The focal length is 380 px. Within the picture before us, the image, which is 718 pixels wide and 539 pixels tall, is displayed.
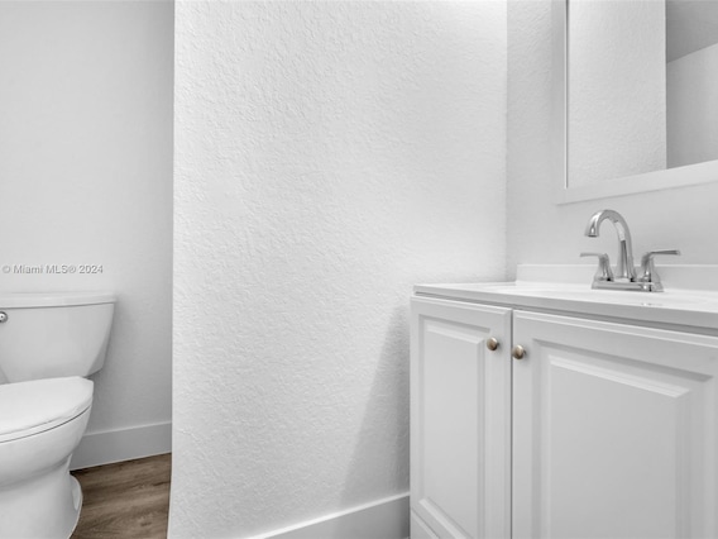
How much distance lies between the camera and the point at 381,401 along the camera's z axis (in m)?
1.19

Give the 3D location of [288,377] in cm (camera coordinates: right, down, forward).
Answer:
(-20, 30, 106)

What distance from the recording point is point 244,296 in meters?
1.01

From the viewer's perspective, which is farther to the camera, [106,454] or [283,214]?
[106,454]

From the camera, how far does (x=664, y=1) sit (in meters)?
1.04

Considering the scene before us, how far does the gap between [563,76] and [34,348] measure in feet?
6.72

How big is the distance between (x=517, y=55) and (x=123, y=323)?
1934 mm

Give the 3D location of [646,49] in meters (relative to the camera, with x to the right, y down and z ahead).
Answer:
(0.79, -0.61, 1.08)

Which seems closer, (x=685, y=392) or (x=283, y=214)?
(x=685, y=392)

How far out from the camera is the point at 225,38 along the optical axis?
98 centimetres

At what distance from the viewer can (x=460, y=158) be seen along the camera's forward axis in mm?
1341

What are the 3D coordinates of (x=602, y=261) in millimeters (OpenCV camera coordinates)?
(647, -22, 1036)

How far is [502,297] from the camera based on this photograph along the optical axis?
86 centimetres

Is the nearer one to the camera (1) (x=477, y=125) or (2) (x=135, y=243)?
(1) (x=477, y=125)

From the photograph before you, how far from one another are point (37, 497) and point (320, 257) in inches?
43.7

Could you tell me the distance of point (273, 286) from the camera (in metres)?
1.04

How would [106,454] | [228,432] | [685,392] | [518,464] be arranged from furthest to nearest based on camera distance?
[106,454] → [228,432] → [518,464] → [685,392]

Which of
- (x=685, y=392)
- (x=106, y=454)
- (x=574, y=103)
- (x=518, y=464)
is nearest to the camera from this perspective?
(x=685, y=392)

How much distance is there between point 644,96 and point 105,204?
6.44 ft

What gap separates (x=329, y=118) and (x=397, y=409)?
92 centimetres

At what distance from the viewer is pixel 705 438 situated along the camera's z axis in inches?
21.2

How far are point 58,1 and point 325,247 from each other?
5.21 feet

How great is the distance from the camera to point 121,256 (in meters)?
1.63
